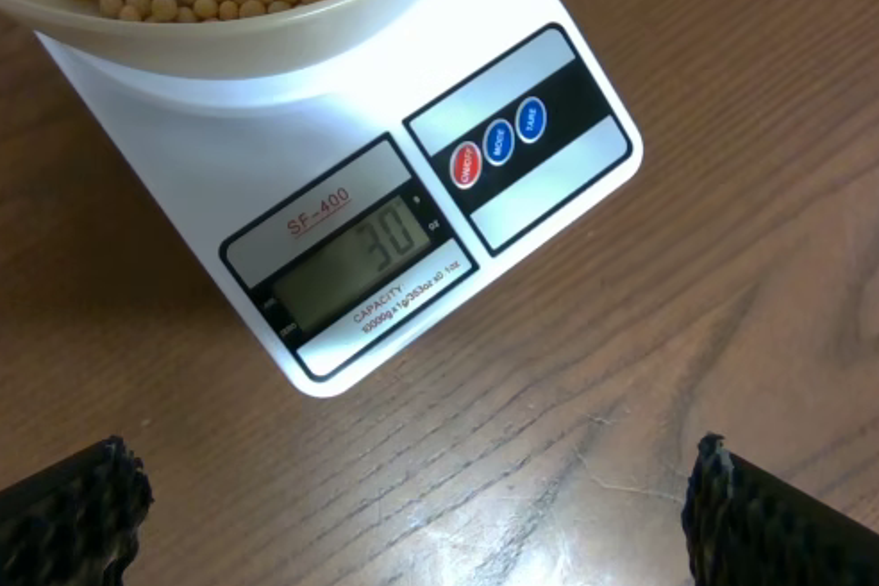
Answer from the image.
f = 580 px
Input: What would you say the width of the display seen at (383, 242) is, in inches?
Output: 0.8 in
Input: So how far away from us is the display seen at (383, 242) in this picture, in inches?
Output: 7.6 in
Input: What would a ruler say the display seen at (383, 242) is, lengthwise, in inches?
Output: 2.0 in
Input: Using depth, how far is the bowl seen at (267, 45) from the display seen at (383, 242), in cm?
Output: 8.4 cm
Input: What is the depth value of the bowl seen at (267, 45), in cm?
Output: 11.8 cm
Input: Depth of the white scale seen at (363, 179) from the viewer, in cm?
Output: 19.0 cm
